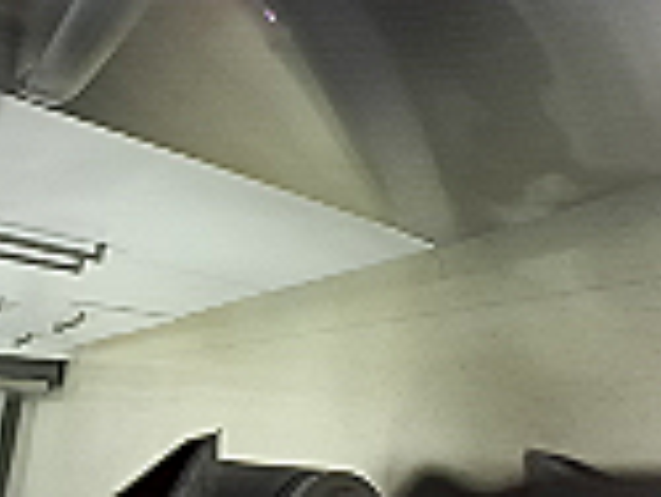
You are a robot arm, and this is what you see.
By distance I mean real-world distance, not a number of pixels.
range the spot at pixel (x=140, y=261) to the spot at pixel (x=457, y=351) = 641 mm
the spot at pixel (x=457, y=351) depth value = 894 mm
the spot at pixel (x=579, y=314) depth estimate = 774 mm
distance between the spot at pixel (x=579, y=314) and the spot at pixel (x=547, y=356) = 83 mm
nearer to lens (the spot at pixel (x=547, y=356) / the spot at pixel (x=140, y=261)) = the spot at pixel (x=547, y=356)
